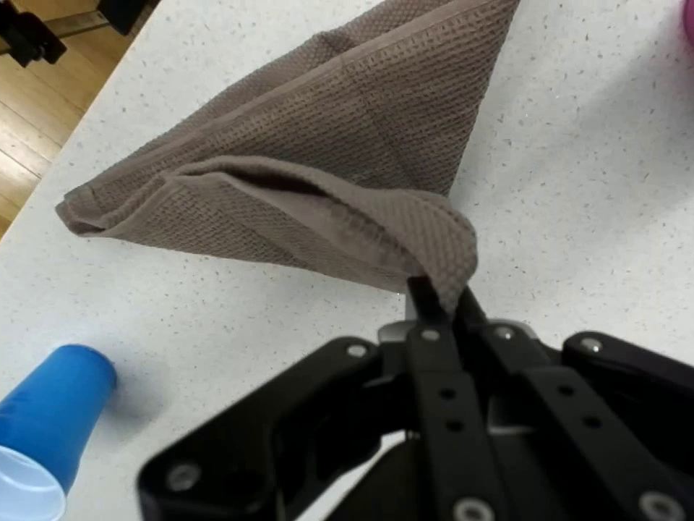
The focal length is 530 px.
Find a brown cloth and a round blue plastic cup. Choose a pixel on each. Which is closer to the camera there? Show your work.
Brown cloth: at (386, 98), depth ≈ 27.9 cm
Round blue plastic cup: at (4, 472), depth ≈ 40.5 cm
Comparison: 27.9 < 40.5
Answer: brown cloth
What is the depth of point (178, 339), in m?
0.438
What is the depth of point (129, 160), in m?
0.325
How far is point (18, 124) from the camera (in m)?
1.280
